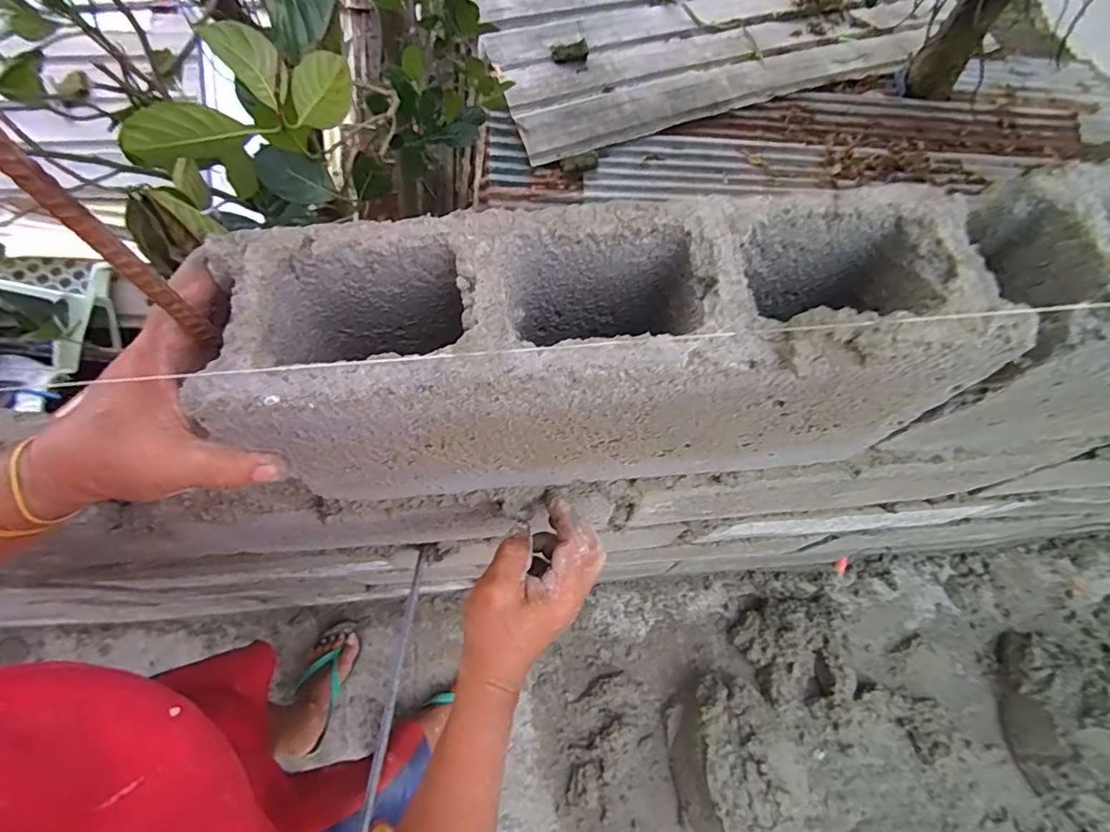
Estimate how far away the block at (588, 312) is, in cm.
32.6
